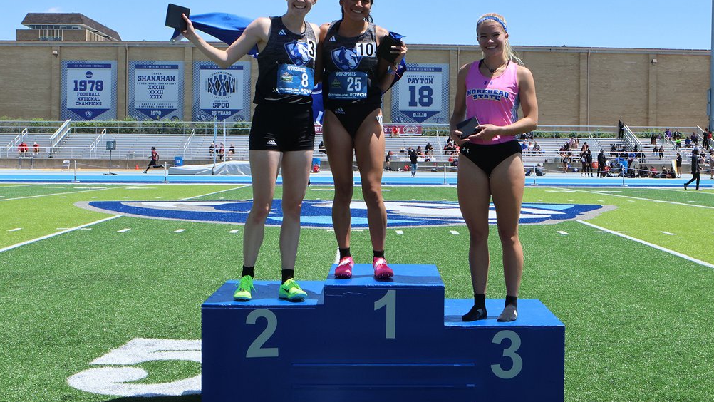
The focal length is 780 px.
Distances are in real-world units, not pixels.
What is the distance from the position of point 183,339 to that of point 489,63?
114 inches

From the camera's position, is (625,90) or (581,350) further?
(625,90)

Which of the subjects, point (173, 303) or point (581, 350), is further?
point (173, 303)

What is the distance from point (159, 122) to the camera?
5750 cm

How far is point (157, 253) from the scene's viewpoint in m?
9.51

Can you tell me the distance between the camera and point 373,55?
4.45 m

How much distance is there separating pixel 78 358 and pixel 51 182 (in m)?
27.6

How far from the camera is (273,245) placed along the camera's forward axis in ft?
34.1

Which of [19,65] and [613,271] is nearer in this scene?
[613,271]

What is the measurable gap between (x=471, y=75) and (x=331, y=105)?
0.80 meters

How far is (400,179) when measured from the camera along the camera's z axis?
1365 inches

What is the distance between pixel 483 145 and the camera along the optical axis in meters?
4.15

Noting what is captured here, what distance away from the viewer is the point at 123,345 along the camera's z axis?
531cm

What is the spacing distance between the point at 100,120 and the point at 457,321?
59.9m

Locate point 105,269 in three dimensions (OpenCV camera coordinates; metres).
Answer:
(-2.69, 0.74, 8.32)

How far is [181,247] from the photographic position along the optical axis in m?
10.1

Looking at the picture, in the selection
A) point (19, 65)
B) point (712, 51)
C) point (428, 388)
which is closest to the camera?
point (428, 388)

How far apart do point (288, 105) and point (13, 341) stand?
8.91 ft

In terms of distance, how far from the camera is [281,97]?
4.23 m

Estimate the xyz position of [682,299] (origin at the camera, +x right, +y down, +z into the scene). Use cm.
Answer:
(288, 87, 689)

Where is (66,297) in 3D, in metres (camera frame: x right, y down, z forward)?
(-2.55, 0.85, 6.84)

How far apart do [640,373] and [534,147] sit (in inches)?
1853

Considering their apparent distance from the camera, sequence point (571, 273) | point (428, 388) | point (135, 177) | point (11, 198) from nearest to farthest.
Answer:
point (428, 388) < point (571, 273) < point (11, 198) < point (135, 177)
